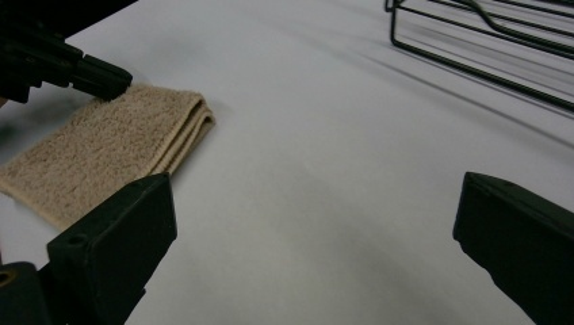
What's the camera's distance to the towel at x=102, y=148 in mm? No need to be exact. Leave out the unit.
221
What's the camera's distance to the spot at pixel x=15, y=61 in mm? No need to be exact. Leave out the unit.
219
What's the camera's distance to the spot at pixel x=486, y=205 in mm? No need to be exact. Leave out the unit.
79
